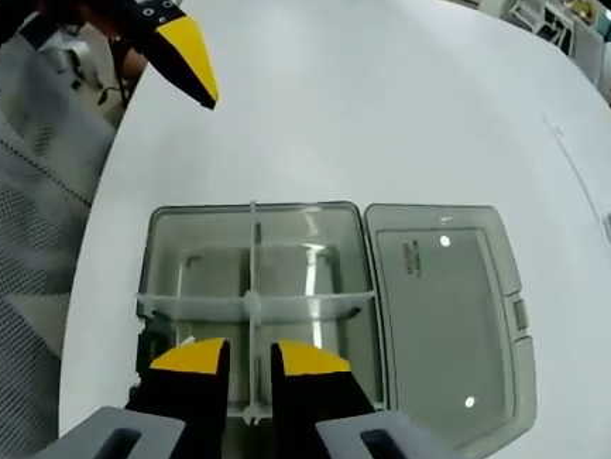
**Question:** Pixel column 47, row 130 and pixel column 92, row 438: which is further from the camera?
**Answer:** It would be pixel column 47, row 130.

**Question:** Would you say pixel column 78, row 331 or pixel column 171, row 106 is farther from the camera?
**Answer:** Pixel column 171, row 106, it's more distant.

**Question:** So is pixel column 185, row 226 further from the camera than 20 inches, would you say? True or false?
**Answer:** false

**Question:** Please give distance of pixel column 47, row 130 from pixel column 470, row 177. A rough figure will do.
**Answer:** I get 15 inches.

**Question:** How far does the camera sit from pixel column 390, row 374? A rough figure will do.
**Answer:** Somewhere near 5 inches.

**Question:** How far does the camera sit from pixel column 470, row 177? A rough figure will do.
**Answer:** Approximately 10 inches.

